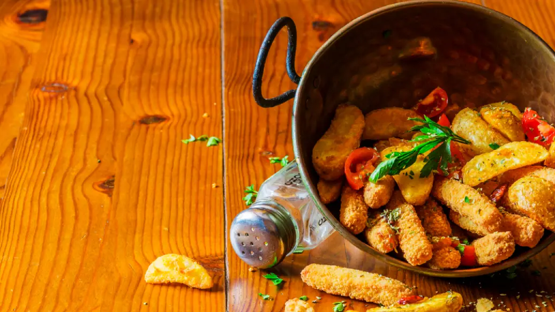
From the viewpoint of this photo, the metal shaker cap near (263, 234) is 787mm away.
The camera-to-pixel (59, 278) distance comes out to 818mm.
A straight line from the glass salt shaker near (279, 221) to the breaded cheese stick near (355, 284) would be 68mm long.
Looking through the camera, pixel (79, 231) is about 854mm away.
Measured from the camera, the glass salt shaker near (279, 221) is 792mm away.
